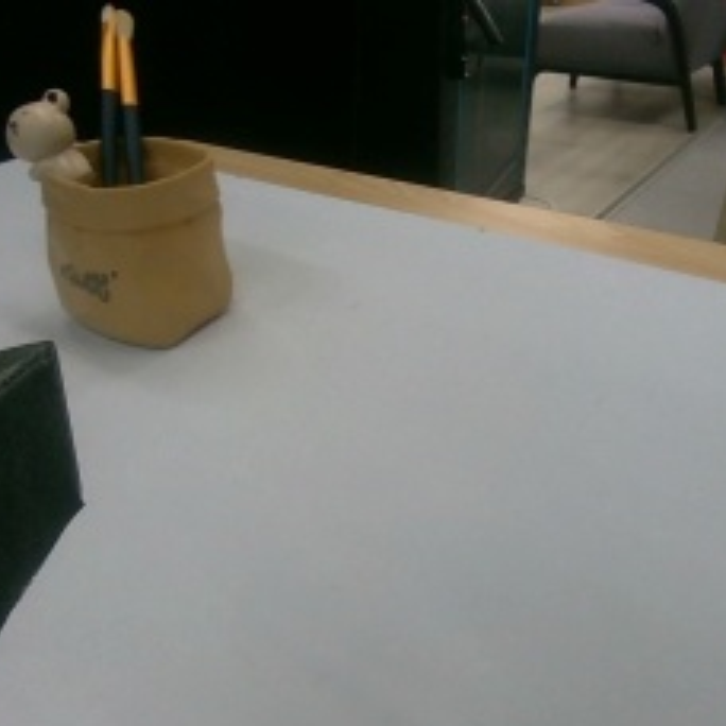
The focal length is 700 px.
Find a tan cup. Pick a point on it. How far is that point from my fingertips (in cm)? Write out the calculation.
Where the fingertips would meet: pixel (423, 422), depth ~ 11.2 cm
Tan cup: pixel (141, 278), depth ~ 29.8 cm
Forward = object depth - fingertip depth = 29.8 - 11.2 = 18.6 cm
Right of the fingertips ~ -10.7 cm
Down from the fingertips ~ -5.1 cm
Straight-line distance = sqrt(forward**2 + right**2 + down**2) = sqrt(18.6**2 + (-10.7)**2 + (-5.1)**2) = 22.1 cm
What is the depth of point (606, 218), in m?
2.234
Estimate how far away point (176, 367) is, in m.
0.307
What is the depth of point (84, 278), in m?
0.306
